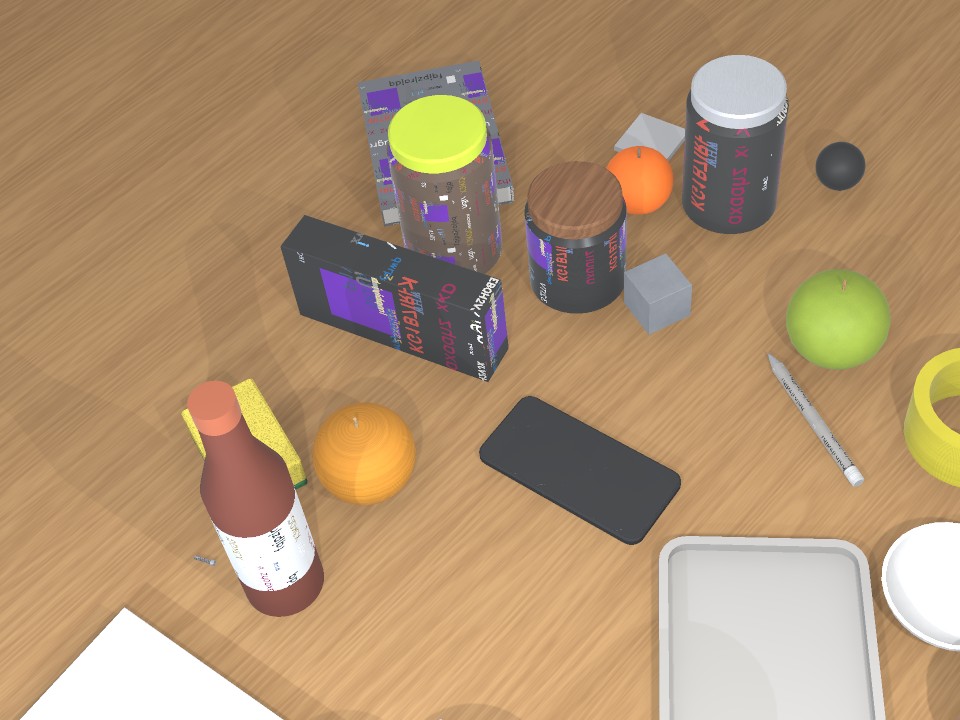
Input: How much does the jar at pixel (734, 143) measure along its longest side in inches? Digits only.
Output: 6.0
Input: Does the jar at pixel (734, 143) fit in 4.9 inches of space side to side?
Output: yes
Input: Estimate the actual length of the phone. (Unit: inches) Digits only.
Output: 5.8
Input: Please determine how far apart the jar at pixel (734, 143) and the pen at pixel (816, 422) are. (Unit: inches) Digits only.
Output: 9.2
